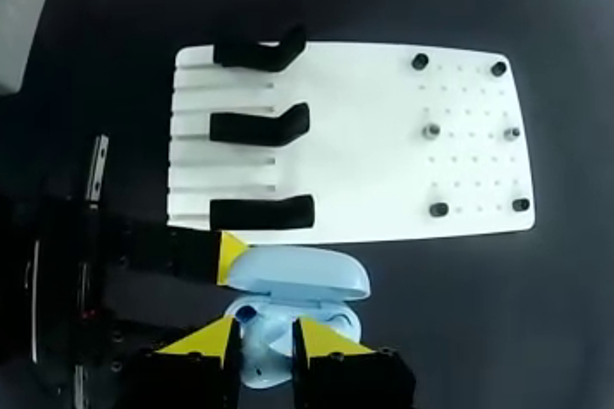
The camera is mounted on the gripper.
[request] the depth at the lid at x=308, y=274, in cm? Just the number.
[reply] 11.5
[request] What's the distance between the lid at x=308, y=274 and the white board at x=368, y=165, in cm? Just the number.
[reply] 16.5
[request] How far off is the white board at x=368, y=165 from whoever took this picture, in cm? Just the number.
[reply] 26.3
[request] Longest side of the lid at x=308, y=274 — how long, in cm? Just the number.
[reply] 4.6
